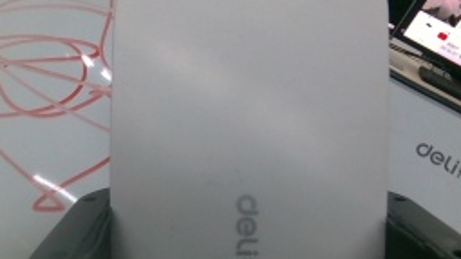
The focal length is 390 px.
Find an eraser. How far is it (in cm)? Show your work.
Position in the image: (246, 154)
Edge pixels: (111, 190), (385, 190)
Size in pixels = 385 - 111 = 274 px
Real size ≈ 5.9 cm
Depth = focal length * real size / size in pixels = 390 * 5.9 / 274 = 8.4 cm
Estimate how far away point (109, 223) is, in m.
0.085
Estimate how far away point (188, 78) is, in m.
0.084
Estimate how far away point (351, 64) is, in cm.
8.3
